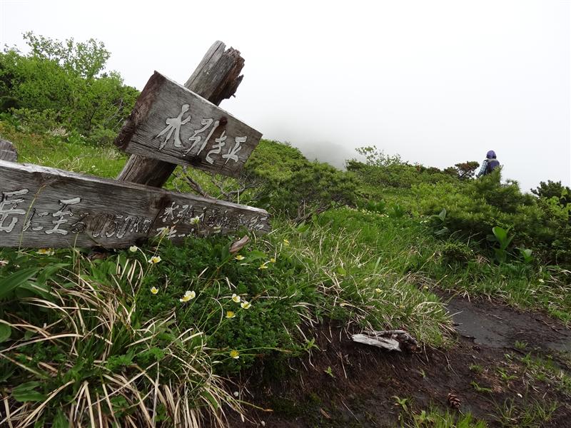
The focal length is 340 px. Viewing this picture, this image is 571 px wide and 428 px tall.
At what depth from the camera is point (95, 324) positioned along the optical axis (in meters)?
1.67

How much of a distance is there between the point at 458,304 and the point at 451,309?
257mm

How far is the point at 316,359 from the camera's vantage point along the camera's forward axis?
91.0 inches

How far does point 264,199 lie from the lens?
4434 millimetres

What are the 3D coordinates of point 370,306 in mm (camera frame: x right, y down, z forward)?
(717, 777, 2822)

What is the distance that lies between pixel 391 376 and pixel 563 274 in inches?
153

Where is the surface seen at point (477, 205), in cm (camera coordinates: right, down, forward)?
(305, -13, 535)

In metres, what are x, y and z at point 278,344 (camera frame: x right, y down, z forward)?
(-0.05, 0.81, 2.07)

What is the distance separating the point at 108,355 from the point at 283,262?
152cm

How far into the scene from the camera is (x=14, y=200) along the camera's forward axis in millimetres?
1519

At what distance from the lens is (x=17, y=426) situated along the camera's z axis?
1.28 metres

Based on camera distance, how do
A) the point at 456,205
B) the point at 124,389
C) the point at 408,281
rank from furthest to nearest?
the point at 456,205 → the point at 408,281 → the point at 124,389

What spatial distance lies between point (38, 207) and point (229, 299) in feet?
3.70

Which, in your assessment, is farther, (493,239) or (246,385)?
(493,239)

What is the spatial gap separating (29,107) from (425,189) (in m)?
11.0

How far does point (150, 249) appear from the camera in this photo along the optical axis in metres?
2.25

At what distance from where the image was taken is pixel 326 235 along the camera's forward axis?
4.32 metres

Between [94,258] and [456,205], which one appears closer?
[94,258]

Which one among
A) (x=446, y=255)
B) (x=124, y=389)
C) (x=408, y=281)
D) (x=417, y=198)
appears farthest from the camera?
(x=417, y=198)

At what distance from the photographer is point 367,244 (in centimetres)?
467

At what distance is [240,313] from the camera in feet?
6.64

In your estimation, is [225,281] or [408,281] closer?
[225,281]

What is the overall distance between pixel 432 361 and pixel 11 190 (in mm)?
3020
